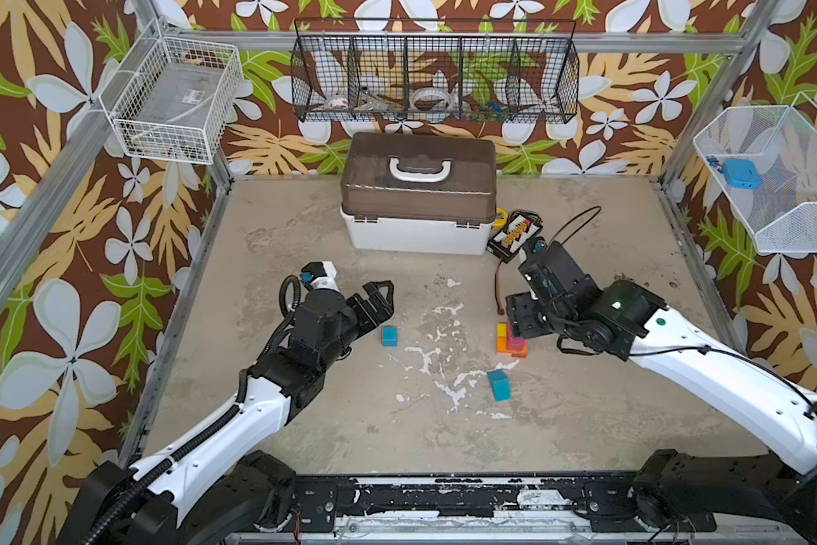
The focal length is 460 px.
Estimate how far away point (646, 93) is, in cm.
106.4
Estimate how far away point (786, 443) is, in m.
0.426
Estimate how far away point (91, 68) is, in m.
0.763
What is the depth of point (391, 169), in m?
0.944
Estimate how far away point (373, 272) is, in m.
1.048
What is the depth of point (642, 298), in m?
0.539
